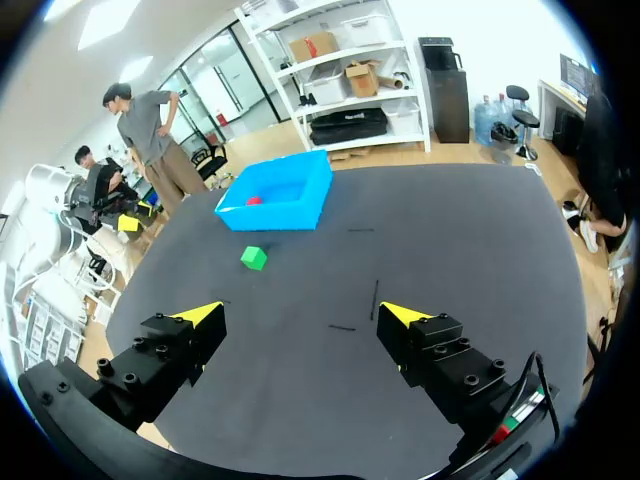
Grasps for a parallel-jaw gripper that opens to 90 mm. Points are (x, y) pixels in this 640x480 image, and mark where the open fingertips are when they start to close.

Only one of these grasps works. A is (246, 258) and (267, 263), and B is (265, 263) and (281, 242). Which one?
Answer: A

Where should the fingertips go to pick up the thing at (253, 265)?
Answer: [[248, 270], [265, 250]]

